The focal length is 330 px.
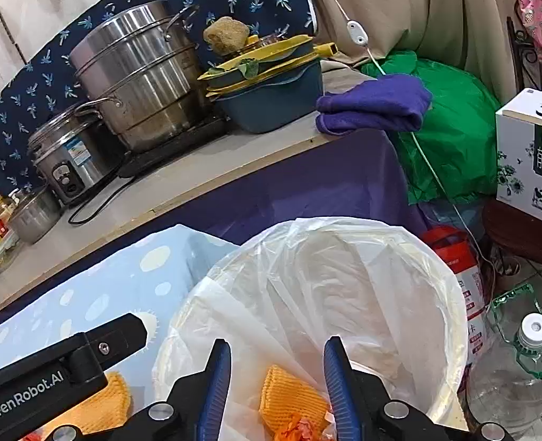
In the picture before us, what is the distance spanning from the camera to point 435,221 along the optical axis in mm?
716

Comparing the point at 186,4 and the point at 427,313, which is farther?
the point at 186,4

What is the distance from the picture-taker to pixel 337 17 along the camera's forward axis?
0.769 meters

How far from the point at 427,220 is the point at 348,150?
0.902 feet

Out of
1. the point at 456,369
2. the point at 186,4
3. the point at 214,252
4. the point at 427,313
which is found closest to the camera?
the point at 456,369

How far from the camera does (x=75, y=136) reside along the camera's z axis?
0.754 meters

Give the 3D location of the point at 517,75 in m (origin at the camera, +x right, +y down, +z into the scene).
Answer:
(0.718, -0.466, 0.706)

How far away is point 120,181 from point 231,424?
70.5 centimetres

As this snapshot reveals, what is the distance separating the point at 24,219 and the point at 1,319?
300mm

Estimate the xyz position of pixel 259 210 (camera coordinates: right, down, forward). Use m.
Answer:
(-0.024, -0.021, 0.655)

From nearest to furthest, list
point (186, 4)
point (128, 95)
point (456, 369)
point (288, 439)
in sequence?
point (456, 369) → point (288, 439) → point (128, 95) → point (186, 4)

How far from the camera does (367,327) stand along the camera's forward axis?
1.160 ft

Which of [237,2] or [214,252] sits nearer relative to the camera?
[214,252]

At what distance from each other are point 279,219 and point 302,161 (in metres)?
0.130

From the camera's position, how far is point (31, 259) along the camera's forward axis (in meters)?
0.703

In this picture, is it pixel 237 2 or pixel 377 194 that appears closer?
pixel 377 194

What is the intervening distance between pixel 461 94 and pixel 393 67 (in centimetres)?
19.3

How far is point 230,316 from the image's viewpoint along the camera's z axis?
1.070 ft

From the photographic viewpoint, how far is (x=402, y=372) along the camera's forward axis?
1.107 ft

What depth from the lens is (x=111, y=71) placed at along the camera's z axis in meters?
0.592

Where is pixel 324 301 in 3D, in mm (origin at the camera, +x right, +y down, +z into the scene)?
(59, 88, 351)

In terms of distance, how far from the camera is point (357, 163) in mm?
629

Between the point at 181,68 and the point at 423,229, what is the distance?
664 mm
